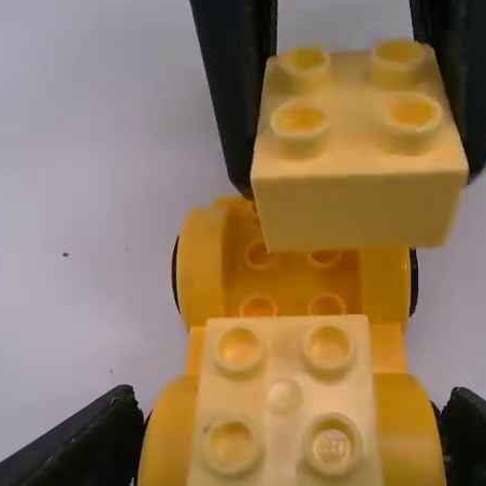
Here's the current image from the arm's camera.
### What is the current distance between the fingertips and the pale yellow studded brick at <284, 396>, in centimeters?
2.4 centimeters

